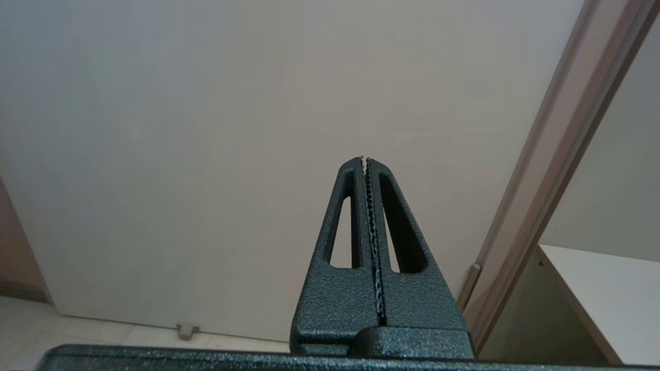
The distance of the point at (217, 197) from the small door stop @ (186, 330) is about 37.7 cm.
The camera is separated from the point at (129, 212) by 63.7 cm.
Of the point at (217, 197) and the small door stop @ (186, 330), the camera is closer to the point at (217, 197).
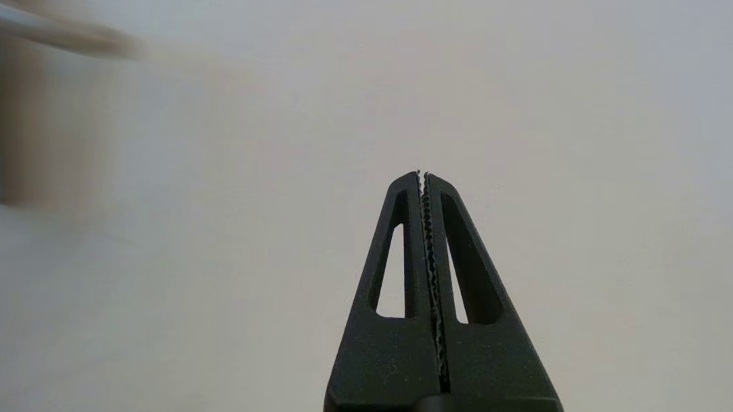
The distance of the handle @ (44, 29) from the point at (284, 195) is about 15.3 cm.
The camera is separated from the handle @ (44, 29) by 20.4 cm.
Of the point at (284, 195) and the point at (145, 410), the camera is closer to the point at (284, 195).
